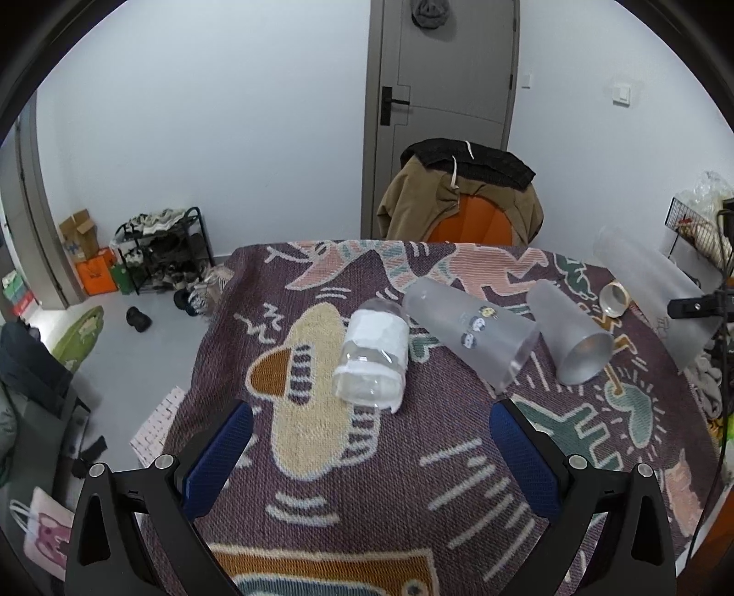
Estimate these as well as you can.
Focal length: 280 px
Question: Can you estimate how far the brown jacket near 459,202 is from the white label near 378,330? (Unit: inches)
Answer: ~35 inches

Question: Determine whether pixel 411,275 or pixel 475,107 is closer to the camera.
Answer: pixel 411,275

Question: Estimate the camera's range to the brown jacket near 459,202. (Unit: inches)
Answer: ~37 inches

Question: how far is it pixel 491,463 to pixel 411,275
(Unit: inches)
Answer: ~11 inches

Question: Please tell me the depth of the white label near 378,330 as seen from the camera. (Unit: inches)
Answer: ~10 inches

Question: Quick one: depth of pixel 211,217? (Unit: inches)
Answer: ~59 inches

